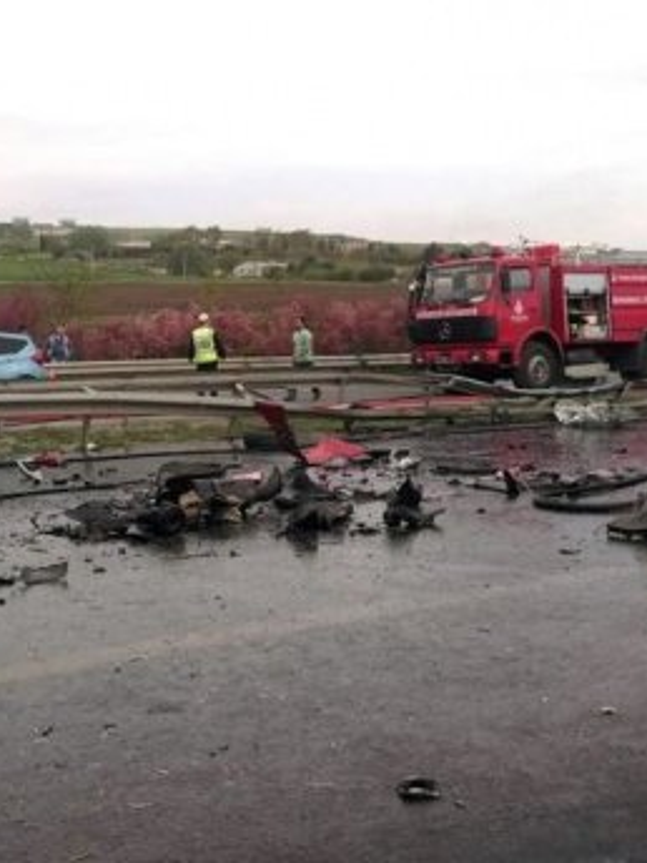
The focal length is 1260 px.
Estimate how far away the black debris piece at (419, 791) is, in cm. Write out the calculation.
Edges: (396, 790), (441, 788)
Actual size ≈ 14.2 cm
Size in pixels = √((441 − 396)² + (790 − 788)²) = 45 px
Distance = focal length × actual size ÷ size in pixels = 1260 × 14.2 ÷ 45 = 397.6 cm
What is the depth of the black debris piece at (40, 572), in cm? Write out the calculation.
Edges: (19, 579), (68, 569)
Actual size ≈ 29.2 cm
Size in pixels = √((68 − 19)² + (579 − 569)²) = 50 px
Distance = focal length × actual size ÷ size in pixels = 1260 × 29.2 ÷ 50 = 735.8 cm
